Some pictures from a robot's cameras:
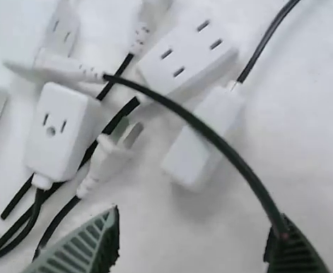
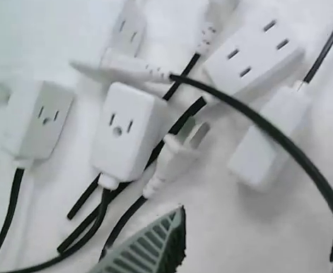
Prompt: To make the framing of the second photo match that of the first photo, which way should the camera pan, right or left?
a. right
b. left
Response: a

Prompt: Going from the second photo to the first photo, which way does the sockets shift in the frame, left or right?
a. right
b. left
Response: b

